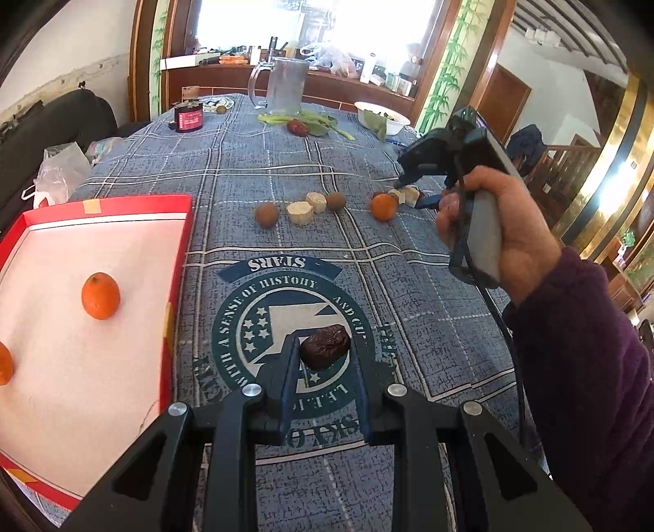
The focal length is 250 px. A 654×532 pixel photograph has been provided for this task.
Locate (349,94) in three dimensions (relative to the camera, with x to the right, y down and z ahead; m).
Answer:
(0.103, -0.755, 0.845)

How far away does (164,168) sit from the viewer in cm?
27.7

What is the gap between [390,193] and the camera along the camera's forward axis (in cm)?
32.2

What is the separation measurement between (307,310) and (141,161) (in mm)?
339

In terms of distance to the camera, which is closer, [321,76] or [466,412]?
[466,412]

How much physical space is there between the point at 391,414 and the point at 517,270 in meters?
0.140

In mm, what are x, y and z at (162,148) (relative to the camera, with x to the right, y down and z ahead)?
(-264, -210, 310)

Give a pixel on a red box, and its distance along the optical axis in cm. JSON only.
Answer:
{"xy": [180, 246], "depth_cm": 16.8}

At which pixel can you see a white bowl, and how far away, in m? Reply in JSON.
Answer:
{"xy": [382, 117], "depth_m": 0.493}

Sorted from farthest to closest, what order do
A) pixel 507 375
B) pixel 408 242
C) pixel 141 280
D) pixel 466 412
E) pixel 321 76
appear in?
pixel 321 76 → pixel 408 242 → pixel 507 375 → pixel 141 280 → pixel 466 412

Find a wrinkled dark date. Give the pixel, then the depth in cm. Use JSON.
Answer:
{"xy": [325, 347], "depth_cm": 11.9}

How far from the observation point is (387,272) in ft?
0.775

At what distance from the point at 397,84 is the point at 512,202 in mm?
1016

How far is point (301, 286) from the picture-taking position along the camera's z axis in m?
0.206

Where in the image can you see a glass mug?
(282, 86)

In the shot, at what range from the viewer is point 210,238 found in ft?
0.707

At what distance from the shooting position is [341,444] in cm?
13.3

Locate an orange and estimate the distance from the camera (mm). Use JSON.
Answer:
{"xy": [384, 207], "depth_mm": 281}

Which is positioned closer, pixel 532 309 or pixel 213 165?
pixel 532 309

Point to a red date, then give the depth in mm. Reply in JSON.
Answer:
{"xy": [299, 128], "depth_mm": 410}

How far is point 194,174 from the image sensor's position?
0.278 metres

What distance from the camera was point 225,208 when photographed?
0.246m

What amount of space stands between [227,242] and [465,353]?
239mm
